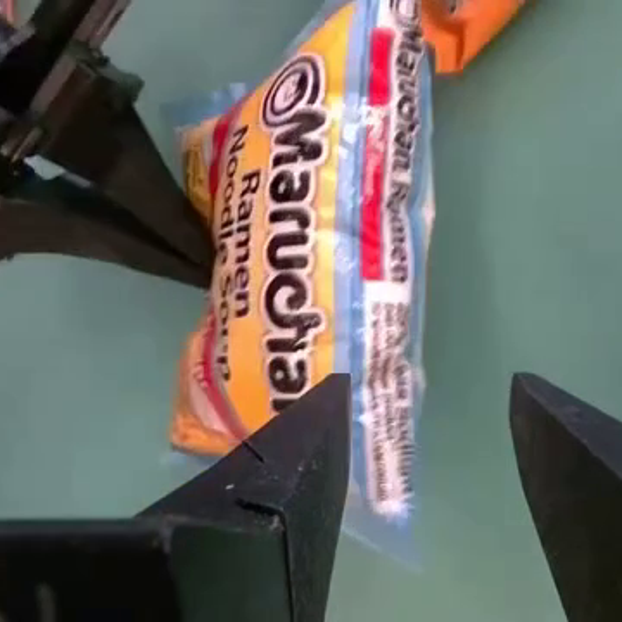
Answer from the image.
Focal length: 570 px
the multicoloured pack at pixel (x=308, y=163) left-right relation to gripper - Left
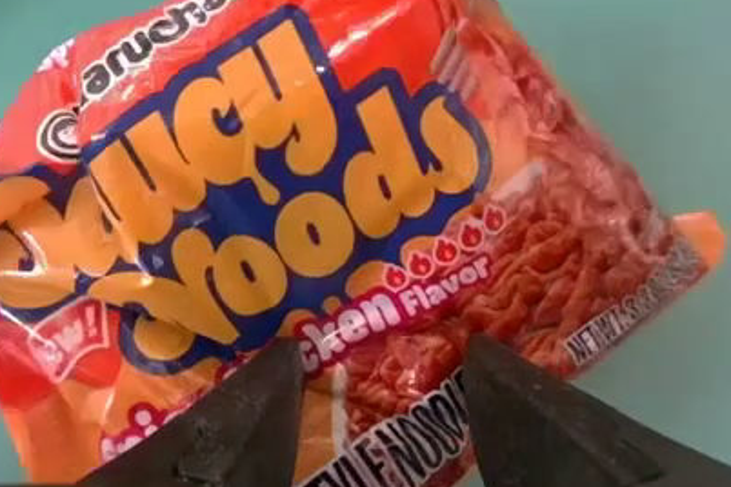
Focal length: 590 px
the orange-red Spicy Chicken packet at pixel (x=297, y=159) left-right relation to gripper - Left
